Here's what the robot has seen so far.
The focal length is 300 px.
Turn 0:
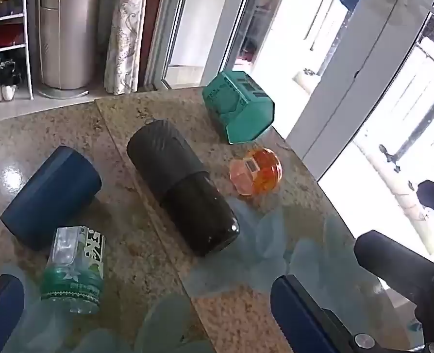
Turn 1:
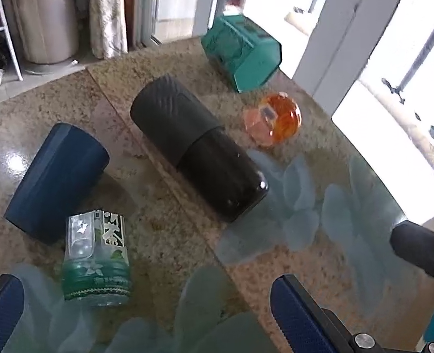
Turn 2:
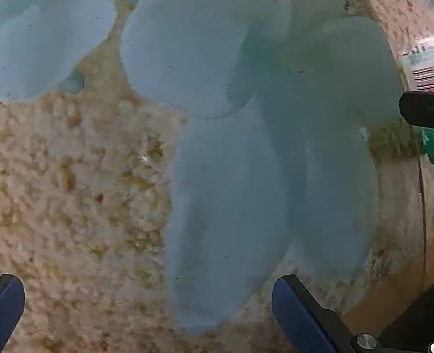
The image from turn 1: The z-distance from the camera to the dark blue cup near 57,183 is 256 millimetres.
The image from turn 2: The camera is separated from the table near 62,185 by 112 millimetres.
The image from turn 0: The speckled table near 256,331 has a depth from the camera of 331 millimetres.
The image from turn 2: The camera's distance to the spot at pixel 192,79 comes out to 127 millimetres.
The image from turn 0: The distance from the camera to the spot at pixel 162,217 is 388 millimetres.
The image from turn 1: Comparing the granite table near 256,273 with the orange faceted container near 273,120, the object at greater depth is the orange faceted container.
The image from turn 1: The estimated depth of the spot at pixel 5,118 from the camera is 345 millimetres.
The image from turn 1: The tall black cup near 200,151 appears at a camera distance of 308 millimetres.
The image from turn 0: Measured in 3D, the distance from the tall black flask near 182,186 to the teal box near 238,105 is 189 millimetres.
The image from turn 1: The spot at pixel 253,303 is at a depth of 303 millimetres.
